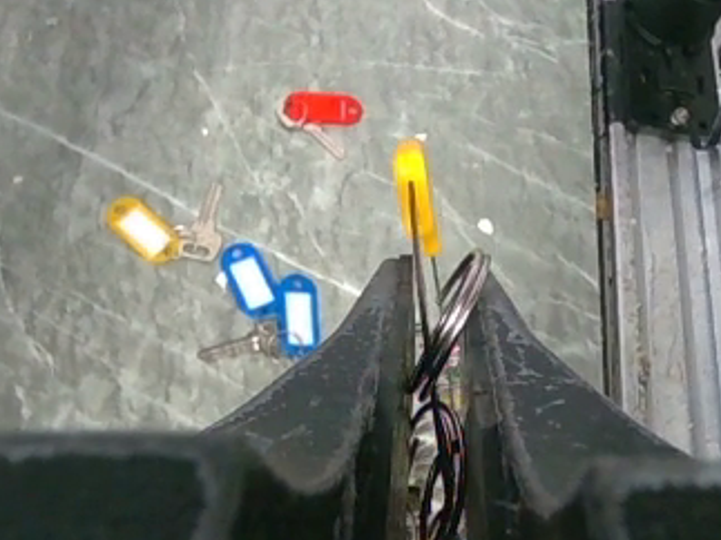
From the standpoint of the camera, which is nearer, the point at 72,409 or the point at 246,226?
the point at 72,409

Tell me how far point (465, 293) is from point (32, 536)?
3.99 inches

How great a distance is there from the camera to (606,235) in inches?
21.85

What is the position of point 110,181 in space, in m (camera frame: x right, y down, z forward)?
(-0.144, -0.052, 0.522)

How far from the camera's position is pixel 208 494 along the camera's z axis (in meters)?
0.035

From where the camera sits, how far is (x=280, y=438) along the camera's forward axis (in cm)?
7.8

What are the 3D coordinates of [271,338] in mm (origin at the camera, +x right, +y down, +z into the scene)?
(-48, 36, 492)

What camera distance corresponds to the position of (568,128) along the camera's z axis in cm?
57.4

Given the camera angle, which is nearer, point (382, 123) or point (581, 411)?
point (581, 411)

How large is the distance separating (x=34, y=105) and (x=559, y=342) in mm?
343

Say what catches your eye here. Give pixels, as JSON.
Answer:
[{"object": "wire", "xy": [452, 309]}]

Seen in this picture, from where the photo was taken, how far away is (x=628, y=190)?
1.840 ft

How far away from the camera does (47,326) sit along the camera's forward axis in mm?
484

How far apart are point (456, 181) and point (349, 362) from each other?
18.01 inches

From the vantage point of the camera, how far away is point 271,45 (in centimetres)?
57.4

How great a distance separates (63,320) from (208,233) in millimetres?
89

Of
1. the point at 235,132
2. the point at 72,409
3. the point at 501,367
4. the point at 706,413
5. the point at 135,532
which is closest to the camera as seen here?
the point at 135,532

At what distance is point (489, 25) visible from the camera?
0.604 meters
